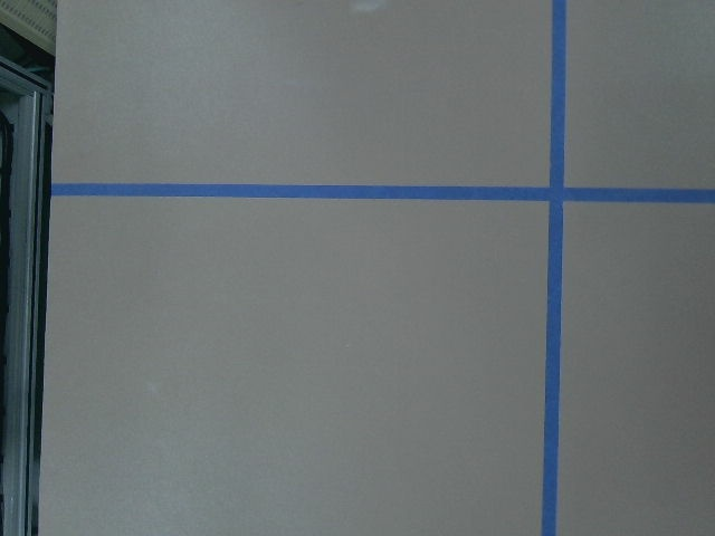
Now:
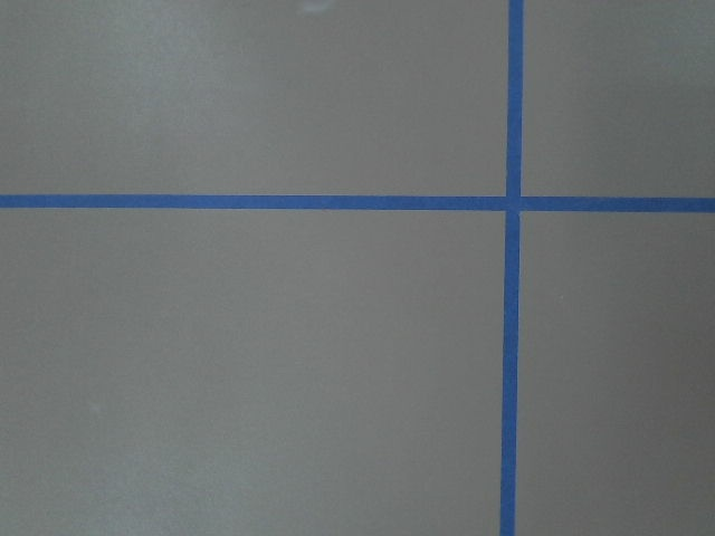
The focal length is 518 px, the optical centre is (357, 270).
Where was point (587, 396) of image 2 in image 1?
[626, 377]
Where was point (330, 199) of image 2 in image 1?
[380, 189]
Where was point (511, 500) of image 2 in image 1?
[553, 477]
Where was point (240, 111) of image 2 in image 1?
[295, 105]
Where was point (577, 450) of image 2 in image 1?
[616, 429]
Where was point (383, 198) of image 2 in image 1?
[432, 188]
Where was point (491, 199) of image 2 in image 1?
[535, 189]
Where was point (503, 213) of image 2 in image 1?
[546, 203]
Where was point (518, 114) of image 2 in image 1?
[562, 109]
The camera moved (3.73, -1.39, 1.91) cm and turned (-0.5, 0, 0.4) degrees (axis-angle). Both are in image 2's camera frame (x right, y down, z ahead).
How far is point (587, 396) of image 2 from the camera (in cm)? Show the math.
Match in image 1: (626, 377)
Lens distortion: small
Without the rotation = (626, 377) rotated by (0.5, 0, -0.4) degrees = (626, 370)
Shift in x = 626 − 587 = 39 px
Pixels from centre = 626 − 357 = 269 px
Depth = (focal length × move right − pixels from centre × move ahead) ÷ shift = (518 × 3.73 − 269 × 1.91) ÷ 39 = (1932.14 − 513.79) ÷ 39 = 1418.35 ÷ 39 = 36.4 cm
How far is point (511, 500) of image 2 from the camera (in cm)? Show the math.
Match in image 1: (553, 477)
Lens distortion: small
Without the rotation = (553, 477) rotated by (0.5, 0, -0.4) degrees = (554, 470)
Shift in x = 554 − 511 = 43 px
Pixels from centre = 554 − 357 = 197 px
Depth = (focal length × move right − pixels from centre × move ahead) ÷ shift = (518 × 3.73 − 197 × 1.91) ÷ 43 = (1932.14 − 376.27) ÷ 43 = 1555.87 ÷ 43 = 36.2 cm
